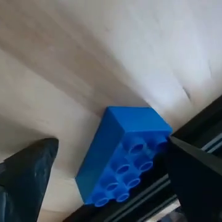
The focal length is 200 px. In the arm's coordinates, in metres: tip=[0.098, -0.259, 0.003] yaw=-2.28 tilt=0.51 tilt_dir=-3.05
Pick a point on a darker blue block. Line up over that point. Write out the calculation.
Darker blue block: pixel (124, 153)
Where the gripper would land: (107, 146)
Offset right in the picture ≈ 0.005 m
Offset up in the picture ≈ 0.004 m
Picture right, in the arm's axes = (cos(yaw), sin(yaw)) = (cos(-2.28), sin(-2.28)) = (-0.651, -0.759)
Picture up, in the arm's axes = (-sin(yaw), cos(yaw)) = (0.759, -0.651)
Move = offset right × picture right + offset up × picture up = 0.005 × (-0.651, -0.759) + 0.004 × (0.759, -0.651) = (0.000, -0.006) m
Target = tip + move = (0.098, -0.259) + (0.000, -0.006) = (0.098, -0.265) m
Distance to move = √(0.000² + (-0.006)²) = 0.006 m
Already lined up (within 0.02 m)? 0.006 < 0.02, so yes
